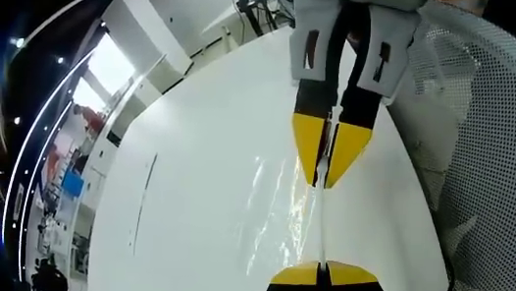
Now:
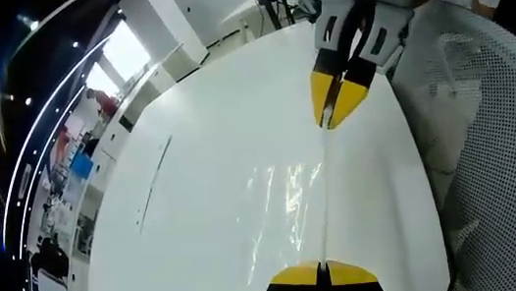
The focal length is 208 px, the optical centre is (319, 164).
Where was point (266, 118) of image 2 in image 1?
[252, 127]
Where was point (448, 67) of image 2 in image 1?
[434, 64]
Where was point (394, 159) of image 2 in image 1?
[384, 162]
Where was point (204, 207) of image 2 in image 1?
[196, 222]
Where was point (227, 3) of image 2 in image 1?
[209, 11]
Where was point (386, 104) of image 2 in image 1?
hidden
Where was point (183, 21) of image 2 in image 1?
[166, 31]
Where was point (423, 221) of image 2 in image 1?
[417, 224]
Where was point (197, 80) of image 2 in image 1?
[183, 91]
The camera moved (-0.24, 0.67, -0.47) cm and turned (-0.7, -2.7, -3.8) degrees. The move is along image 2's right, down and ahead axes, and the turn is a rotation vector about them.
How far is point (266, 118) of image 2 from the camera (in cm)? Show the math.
Same point in image 1: (252, 127)
Lens distortion: small
Without the rotation = (252, 127) rotated by (0.7, 2.7, 3.8) degrees = (265, 121)
Disparity in y = 121 − 118 = 3 px, too small to triangulate
Depth ≈ 37.7 cm
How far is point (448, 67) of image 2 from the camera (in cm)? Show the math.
Same point in image 1: (434, 64)
Lens distortion: too large to triangulate
Depth ≈ 20.7 cm
